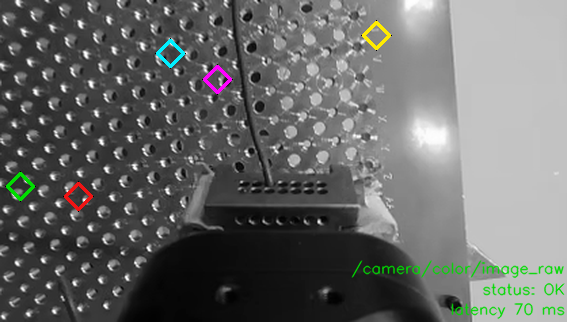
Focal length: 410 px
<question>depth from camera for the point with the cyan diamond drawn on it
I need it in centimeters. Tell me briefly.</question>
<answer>It's 27.6 cm away.</answer>
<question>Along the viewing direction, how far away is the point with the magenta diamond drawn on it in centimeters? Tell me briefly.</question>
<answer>27.7 cm, roughly.</answer>
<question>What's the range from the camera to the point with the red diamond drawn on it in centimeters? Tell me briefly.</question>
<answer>It's 29.0 cm away.</answer>
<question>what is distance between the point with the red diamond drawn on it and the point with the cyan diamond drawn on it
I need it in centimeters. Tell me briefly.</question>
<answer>About 12.1 cm.</answer>
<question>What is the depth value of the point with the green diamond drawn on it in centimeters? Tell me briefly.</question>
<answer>I'd estimate 29.0 cm.</answer>
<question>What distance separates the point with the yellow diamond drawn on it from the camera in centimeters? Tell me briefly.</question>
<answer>Estimated at 27.1 cm.</answer>
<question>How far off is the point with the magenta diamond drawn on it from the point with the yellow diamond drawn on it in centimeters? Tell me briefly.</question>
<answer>I get 11.0 cm.</answer>
